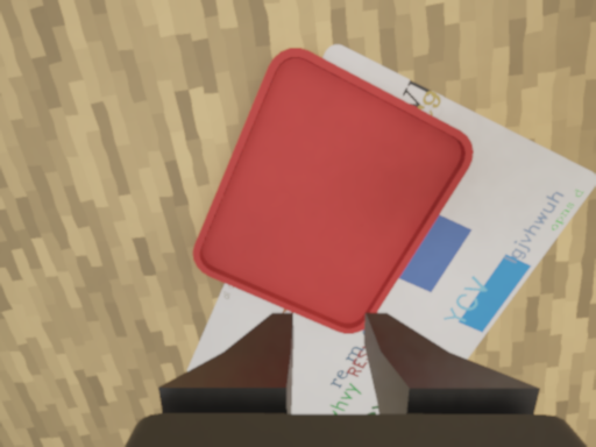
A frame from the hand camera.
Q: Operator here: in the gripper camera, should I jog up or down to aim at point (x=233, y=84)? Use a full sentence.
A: For the jaws to point directly at point (x=233, y=84), the camera frame direction is up.
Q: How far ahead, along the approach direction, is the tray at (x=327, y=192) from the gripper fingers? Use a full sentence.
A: Only counting the approach direction, the tray is forward of the fingertip plane by 21.0 centimetres.
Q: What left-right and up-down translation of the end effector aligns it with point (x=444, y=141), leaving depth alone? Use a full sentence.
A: The sideways and vertical offset from the gripper's axis to point (x=444, y=141) is 11.6 centimetres to the right and 5.5 centimetres up.
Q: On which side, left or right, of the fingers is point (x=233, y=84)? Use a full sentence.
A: Compared with the jaws, point (x=233, y=84) is off to the left.
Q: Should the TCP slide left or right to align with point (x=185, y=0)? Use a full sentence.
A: Horizontally, point (x=185, y=0) is offset from the gripper to the left.
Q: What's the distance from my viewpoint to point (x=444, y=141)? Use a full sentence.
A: Along the camera's viewing axis, point (x=444, y=141) is 32.0 centimetres out.
